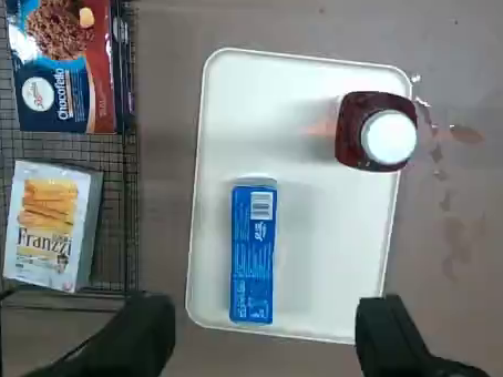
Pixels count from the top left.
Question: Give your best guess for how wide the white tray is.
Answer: It's about 269 millimetres across.

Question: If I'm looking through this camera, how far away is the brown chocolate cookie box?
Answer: Approximately 493 millimetres.

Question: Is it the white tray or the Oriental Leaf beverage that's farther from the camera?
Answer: It would be the white tray.

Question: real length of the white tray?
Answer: Somewhere around 385 millimetres.

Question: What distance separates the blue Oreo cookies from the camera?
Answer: Depth: 522 millimetres.

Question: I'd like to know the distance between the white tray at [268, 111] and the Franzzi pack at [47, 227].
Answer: ~316 millimetres

